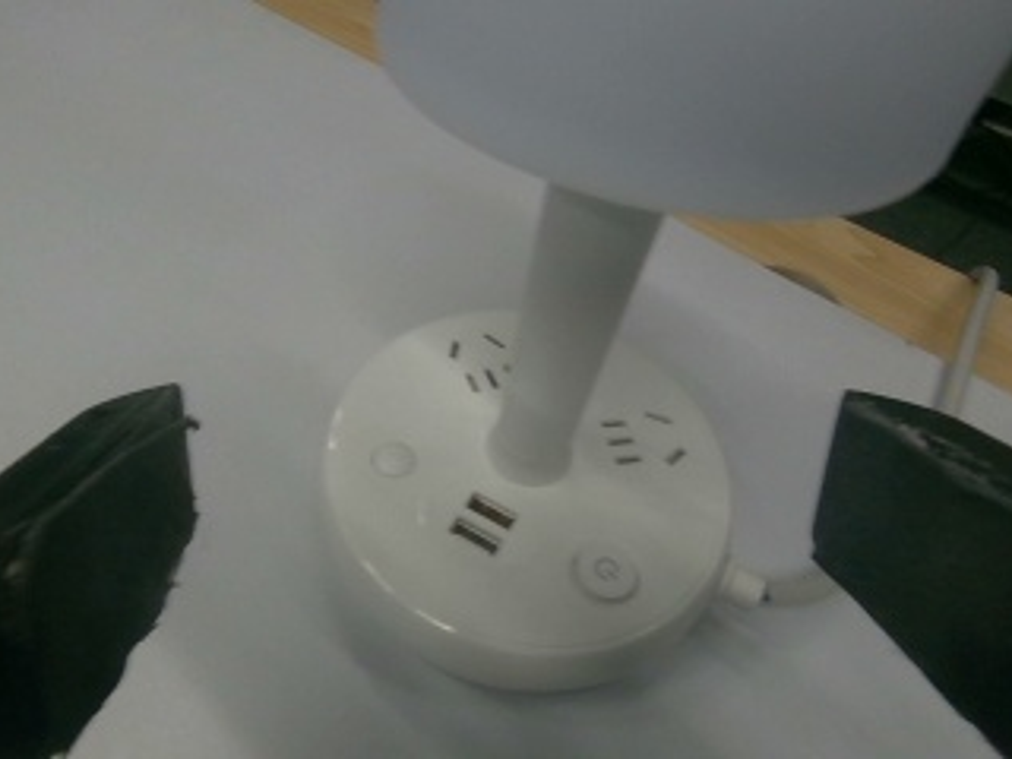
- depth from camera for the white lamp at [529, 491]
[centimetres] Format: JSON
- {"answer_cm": 18.7}
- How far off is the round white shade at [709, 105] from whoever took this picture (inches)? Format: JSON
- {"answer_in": 3.3}
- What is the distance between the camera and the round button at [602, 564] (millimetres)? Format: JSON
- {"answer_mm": 174}
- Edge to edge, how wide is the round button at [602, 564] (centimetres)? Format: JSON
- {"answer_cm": 1.6}
